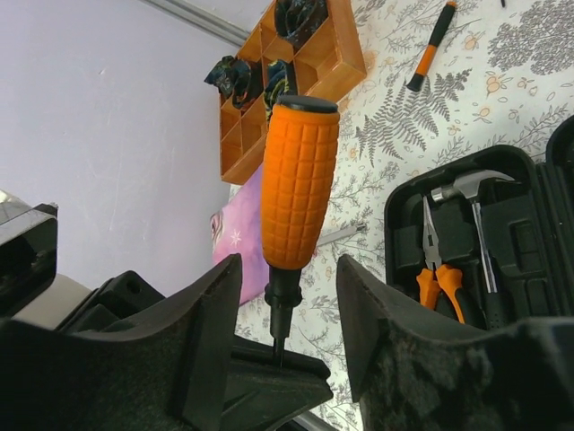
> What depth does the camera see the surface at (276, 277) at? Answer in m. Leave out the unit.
0.144
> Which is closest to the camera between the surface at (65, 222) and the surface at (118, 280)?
surface at (118, 280)
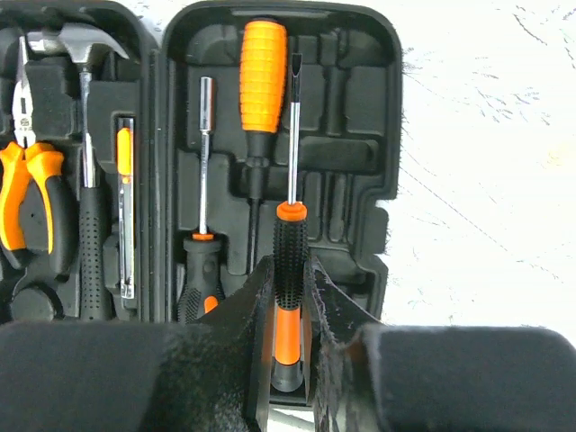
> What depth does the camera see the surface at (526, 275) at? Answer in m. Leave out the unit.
0.234
